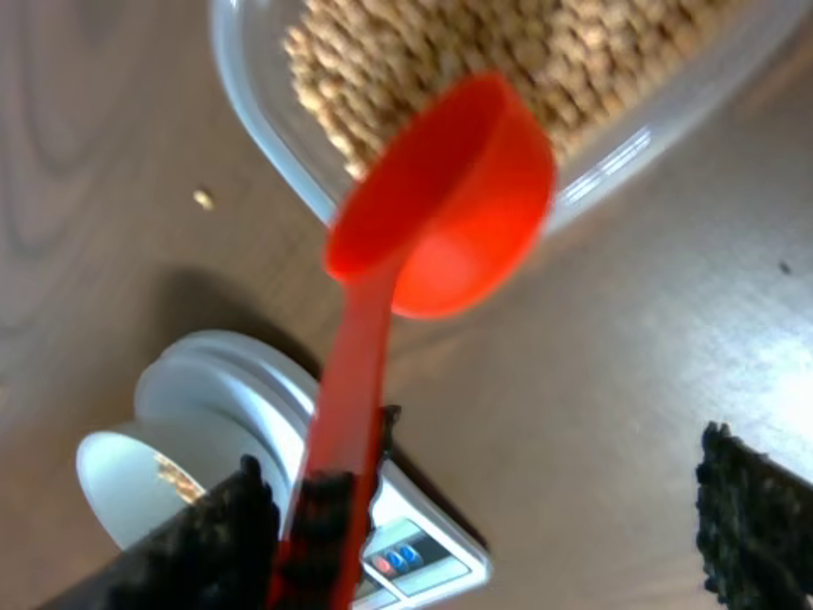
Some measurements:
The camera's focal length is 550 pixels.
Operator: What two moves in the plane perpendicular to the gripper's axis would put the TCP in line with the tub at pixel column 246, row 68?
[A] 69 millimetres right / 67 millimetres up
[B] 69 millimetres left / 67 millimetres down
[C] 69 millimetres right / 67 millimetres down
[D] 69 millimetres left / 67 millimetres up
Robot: D
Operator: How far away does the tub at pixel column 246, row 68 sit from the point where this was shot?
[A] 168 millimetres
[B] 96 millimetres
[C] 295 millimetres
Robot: A
